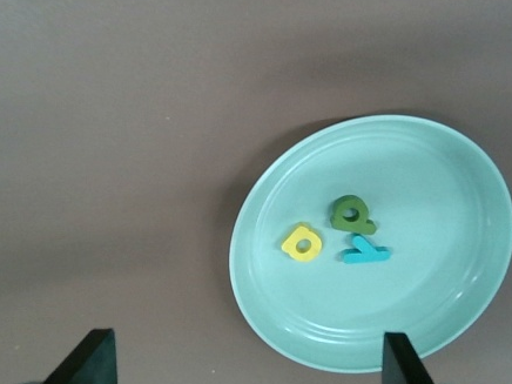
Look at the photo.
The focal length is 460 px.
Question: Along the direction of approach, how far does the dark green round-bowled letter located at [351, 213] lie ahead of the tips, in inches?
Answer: 6.2

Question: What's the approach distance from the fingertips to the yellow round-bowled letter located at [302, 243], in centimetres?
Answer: 15.8

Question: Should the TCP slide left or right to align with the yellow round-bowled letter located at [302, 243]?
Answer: right

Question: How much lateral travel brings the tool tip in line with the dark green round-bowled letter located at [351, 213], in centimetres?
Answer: right 6.0

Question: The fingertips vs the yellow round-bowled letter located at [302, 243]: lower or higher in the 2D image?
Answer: lower

